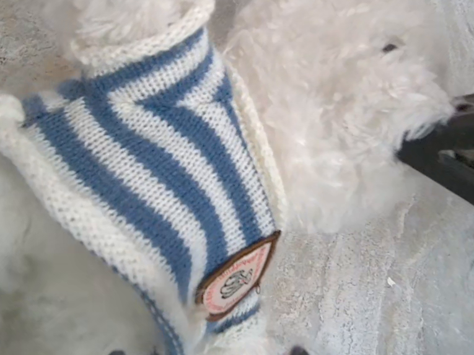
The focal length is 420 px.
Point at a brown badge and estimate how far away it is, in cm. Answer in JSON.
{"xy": [223, 288], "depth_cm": 15.1}
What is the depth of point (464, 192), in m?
0.160
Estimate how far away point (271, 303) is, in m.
0.257
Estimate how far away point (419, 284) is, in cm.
31.7
